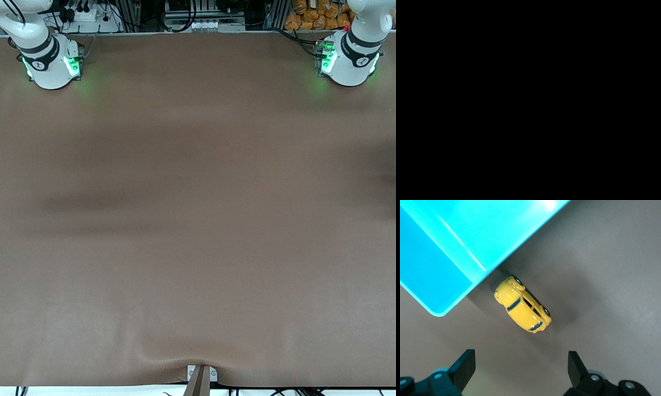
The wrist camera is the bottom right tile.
| the yellow beetle car @ column 522, row 305 depth | 24.4 cm |
